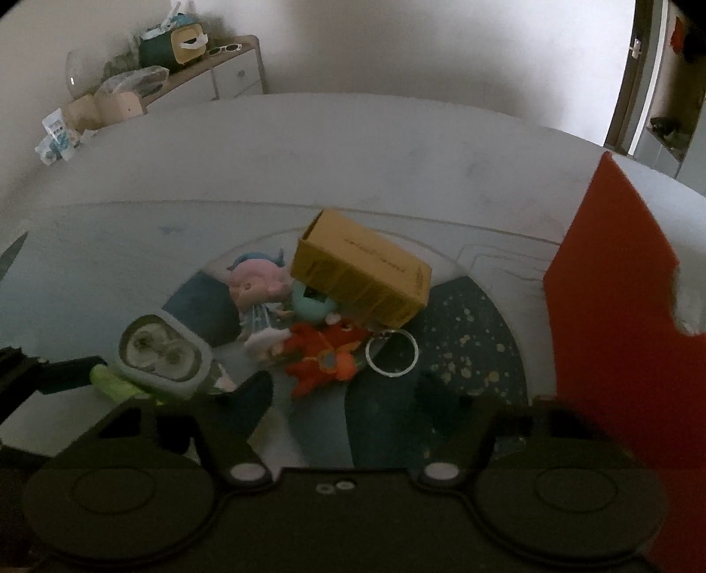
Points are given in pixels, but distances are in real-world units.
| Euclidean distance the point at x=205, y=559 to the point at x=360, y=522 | 2.5 cm |
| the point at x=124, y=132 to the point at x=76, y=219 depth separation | 16.3 cm |
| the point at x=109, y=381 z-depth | 15.2 cm |
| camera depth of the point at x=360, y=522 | 4.4 cm |
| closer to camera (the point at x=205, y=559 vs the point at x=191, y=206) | the point at x=205, y=559 |
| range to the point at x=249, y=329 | 16.8 cm |
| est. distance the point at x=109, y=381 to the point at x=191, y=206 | 18.1 cm |
